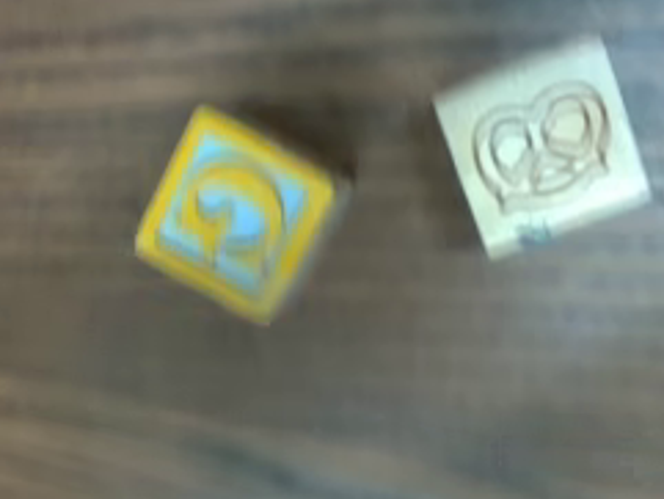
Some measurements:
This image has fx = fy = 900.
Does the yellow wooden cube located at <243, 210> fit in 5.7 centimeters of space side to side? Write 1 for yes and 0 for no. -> 1
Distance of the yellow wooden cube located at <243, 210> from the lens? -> 16.6 centimeters.
